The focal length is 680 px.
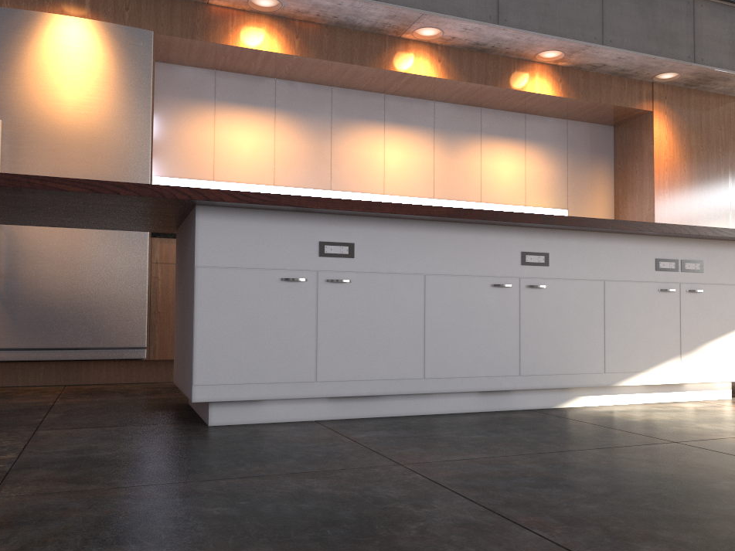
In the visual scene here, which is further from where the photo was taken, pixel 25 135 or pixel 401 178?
pixel 401 178

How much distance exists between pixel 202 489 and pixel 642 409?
2.42 m

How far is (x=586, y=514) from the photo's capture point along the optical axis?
1.55 metres

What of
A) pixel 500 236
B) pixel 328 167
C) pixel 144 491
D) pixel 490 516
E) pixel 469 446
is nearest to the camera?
pixel 490 516

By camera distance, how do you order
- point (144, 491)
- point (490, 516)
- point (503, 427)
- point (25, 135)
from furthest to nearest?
point (25, 135) → point (503, 427) → point (144, 491) → point (490, 516)

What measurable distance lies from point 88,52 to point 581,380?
3.78 meters

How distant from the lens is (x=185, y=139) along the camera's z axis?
5.46 m

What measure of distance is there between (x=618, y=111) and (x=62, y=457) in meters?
5.83

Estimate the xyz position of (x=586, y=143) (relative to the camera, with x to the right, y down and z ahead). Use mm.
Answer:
(2188, -1323, 6805)

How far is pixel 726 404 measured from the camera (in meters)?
3.61

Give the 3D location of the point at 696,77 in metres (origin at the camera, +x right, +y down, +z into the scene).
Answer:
(3.06, -1.84, 6.30)

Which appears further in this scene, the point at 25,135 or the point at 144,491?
the point at 25,135

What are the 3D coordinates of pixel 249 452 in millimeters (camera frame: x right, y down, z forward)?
(-394, 592, 2292)

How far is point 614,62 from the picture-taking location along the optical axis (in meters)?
5.97

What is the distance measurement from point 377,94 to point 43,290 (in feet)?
10.4

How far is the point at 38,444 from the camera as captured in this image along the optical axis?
2437mm

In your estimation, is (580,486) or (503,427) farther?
(503,427)

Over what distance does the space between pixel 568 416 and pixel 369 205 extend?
135 centimetres

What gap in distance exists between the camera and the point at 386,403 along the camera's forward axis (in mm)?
3135

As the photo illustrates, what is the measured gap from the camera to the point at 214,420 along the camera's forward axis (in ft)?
9.41

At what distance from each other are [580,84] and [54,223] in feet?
15.2

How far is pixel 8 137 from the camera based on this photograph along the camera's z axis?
4488mm

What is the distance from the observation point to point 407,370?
3.12 m
